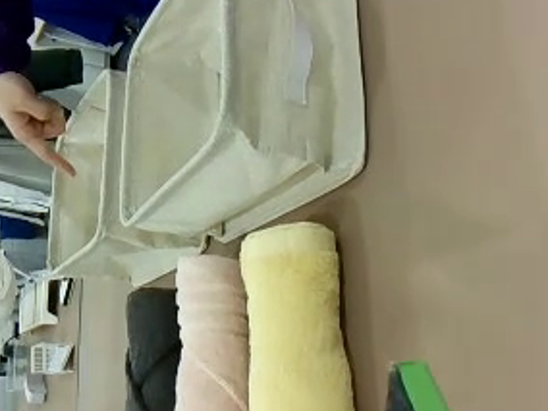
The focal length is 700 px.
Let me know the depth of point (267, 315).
0.537 m

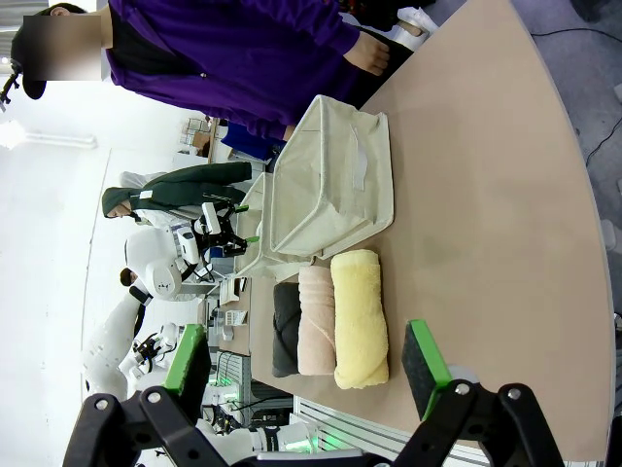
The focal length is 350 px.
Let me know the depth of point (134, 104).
4.435 m

